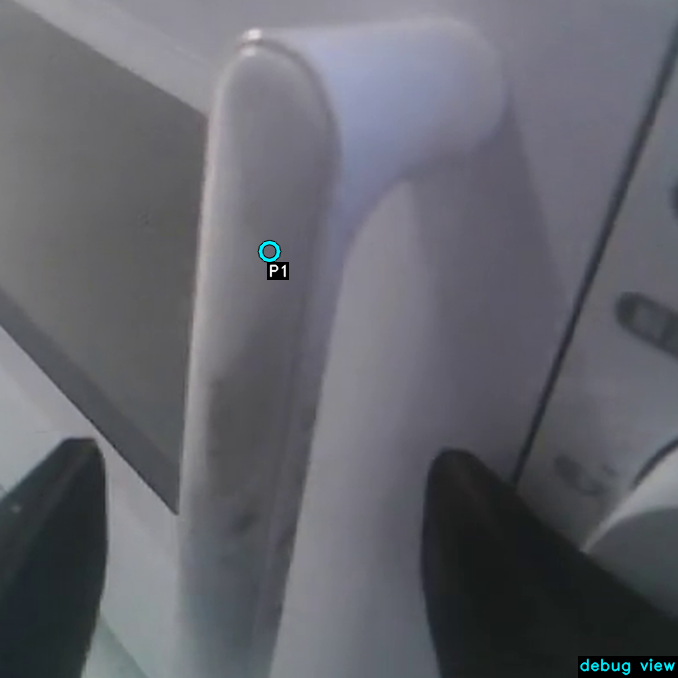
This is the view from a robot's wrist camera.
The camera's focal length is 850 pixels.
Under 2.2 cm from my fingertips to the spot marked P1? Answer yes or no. no
